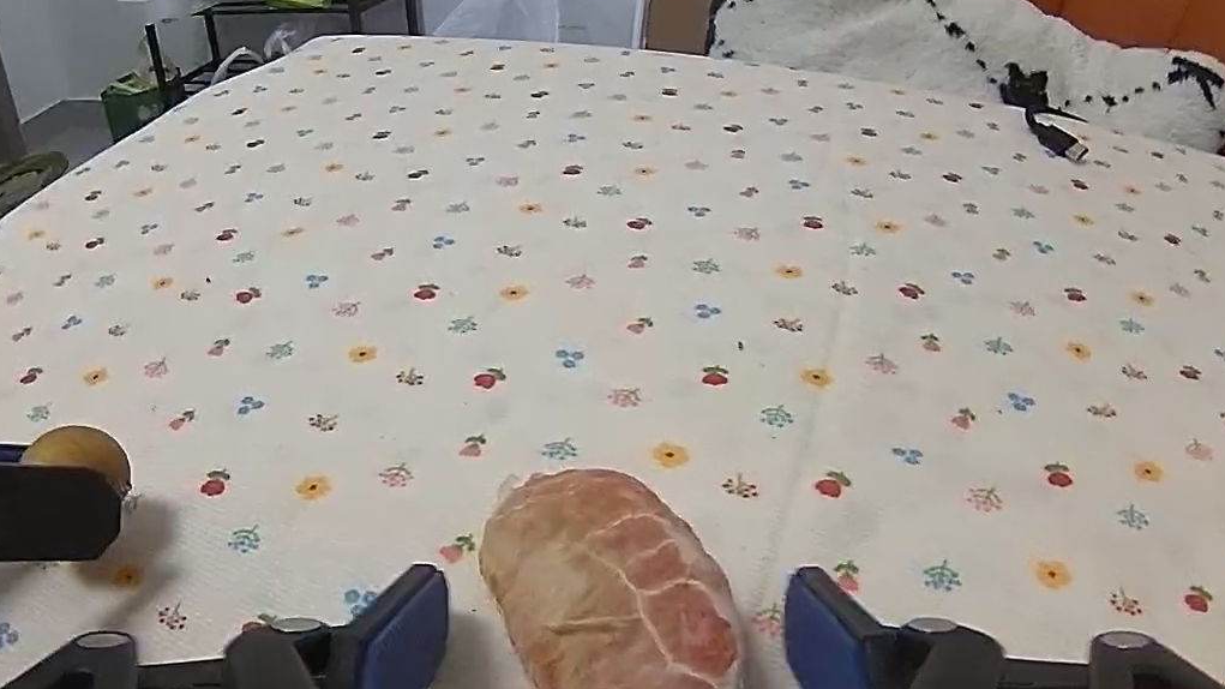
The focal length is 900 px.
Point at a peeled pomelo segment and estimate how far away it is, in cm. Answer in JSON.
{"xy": [625, 647], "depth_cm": 14.1}
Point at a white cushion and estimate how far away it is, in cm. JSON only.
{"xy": [961, 41], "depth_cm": 64.7}
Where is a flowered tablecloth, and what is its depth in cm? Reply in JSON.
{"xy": [709, 251], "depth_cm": 26.8}
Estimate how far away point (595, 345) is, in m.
0.232
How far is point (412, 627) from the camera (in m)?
0.120
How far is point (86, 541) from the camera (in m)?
0.152
